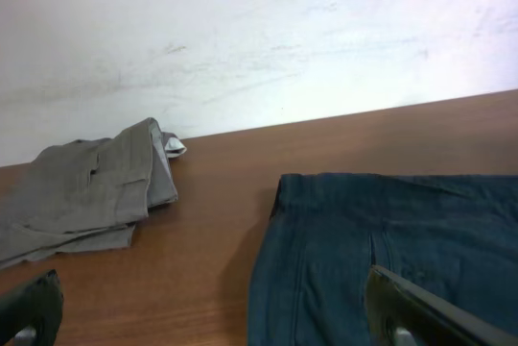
Relative to the end effector, the grey-khaki garment at (89, 187) falls on the left.
Along the gripper's pointing direction, the grey-khaki garment at (89, 187) lies ahead of the fingertips by 30.6 cm.
The gap between the jaw tips and the navy garment at (430, 226) is about 30.3 cm.
